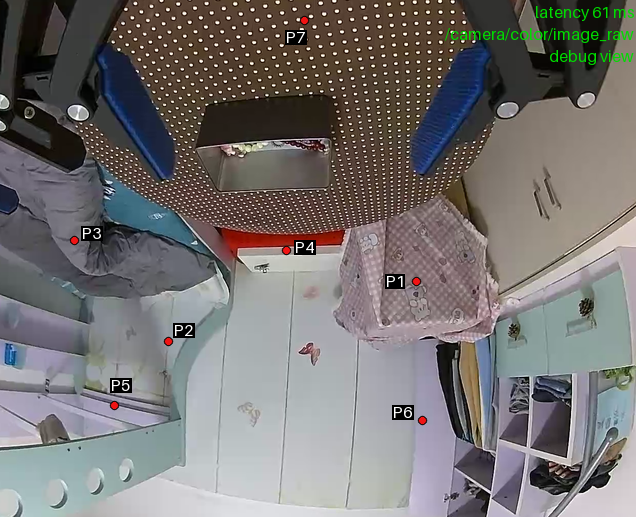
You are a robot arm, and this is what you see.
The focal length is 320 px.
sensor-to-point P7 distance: 0.22 m
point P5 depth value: 1.59 m
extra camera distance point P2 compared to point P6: 0.28 m
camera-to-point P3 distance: 0.84 m
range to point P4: 1.63 m
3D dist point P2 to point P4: 0.97 m
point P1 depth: 1.11 m
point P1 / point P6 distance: 0.91 m
